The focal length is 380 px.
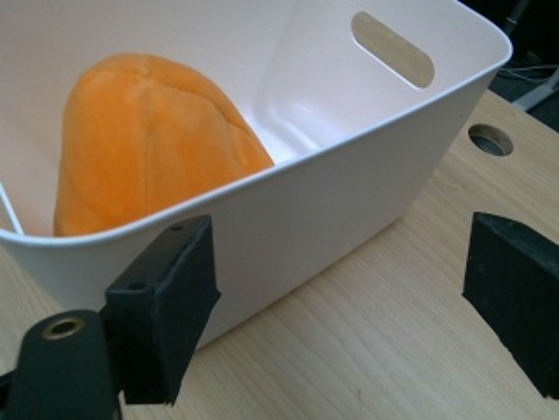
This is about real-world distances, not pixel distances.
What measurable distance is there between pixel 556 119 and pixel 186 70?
1.87 meters

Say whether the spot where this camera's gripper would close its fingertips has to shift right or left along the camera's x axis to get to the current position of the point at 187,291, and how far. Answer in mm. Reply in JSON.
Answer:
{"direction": "left", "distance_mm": 36}

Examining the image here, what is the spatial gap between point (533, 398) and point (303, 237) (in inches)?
7.54

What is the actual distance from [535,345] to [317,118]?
0.29 meters

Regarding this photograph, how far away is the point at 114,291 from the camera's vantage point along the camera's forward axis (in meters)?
0.07

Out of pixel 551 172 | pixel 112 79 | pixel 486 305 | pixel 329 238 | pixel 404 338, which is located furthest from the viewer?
pixel 551 172

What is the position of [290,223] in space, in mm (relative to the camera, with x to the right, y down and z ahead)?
(5, 6, 160)

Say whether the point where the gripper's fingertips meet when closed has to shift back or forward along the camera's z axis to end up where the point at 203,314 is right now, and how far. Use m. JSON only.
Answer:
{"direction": "back", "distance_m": 0.024}

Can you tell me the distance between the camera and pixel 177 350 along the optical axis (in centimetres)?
7.3

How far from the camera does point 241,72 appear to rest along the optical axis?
32.1cm

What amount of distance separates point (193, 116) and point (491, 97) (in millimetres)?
411

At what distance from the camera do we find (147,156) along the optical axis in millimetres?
134

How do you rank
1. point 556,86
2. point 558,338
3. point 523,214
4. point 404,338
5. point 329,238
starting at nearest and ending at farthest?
1. point 558,338
2. point 329,238
3. point 404,338
4. point 523,214
5. point 556,86

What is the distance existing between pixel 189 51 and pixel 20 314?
20.3 centimetres

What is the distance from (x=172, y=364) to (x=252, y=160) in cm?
11.5

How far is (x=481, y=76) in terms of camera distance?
0.17 meters

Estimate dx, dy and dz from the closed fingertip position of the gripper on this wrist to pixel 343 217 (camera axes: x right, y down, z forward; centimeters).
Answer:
(1.6, -0.4, 8.7)

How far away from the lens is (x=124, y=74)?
5.54 inches

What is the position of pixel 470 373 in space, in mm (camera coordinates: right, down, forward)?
(124, 106, 235)

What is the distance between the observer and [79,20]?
22.3 cm

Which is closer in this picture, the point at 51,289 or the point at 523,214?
the point at 51,289

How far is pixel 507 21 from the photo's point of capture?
6.128ft

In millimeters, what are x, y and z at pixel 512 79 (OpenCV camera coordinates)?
(1096, -613, 1695)

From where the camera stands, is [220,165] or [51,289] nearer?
[51,289]

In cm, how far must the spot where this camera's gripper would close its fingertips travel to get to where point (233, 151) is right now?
7.2

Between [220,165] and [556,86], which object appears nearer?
[220,165]

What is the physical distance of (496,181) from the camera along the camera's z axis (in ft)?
1.13
